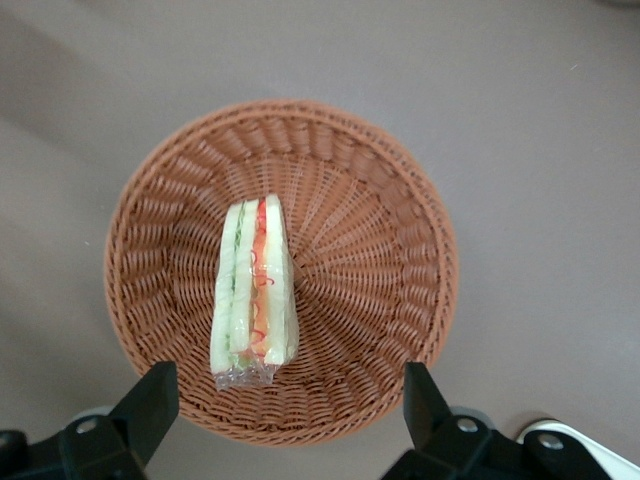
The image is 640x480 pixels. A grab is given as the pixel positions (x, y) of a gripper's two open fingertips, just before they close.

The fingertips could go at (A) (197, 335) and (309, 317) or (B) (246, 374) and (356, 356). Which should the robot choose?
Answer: A

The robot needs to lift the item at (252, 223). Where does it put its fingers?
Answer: [[198, 325], [303, 300]]

